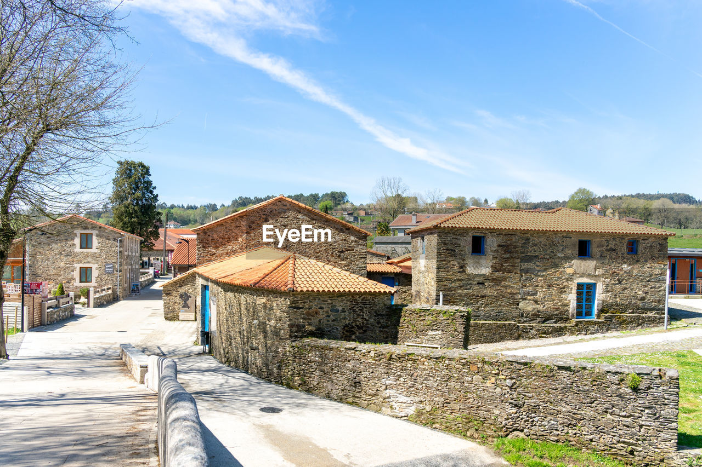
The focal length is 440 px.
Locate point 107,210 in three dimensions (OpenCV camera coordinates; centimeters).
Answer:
(-637, -60, 1147)

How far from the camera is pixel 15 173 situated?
10695 mm

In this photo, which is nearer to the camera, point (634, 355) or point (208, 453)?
point (208, 453)

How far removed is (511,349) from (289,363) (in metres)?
11.1

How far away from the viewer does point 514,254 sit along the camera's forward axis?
21.5 metres

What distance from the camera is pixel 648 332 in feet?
70.5

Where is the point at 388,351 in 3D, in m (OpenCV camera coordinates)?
(0.86, 2.73, 10.16)

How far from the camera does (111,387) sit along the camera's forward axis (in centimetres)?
942

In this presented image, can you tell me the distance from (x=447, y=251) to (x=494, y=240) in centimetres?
244

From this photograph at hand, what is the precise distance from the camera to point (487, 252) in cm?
2133

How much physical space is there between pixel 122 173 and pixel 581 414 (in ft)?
169

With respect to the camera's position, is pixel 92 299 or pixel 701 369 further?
pixel 92 299

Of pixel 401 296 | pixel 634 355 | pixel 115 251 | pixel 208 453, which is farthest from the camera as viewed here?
pixel 115 251

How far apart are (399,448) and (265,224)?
1244cm

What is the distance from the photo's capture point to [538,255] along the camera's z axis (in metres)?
21.7

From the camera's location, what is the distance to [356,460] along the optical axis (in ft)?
23.8

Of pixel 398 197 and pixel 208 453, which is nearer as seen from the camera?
pixel 208 453

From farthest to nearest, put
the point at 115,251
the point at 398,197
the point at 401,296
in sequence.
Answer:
the point at 398,197 > the point at 115,251 > the point at 401,296

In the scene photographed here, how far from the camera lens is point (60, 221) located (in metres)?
11.8

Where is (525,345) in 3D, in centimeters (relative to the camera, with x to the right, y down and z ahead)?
(782, 503, 1972)

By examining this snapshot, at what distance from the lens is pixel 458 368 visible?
943 cm

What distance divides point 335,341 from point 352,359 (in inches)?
31.4

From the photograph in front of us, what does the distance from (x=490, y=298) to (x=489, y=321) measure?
1.08 m
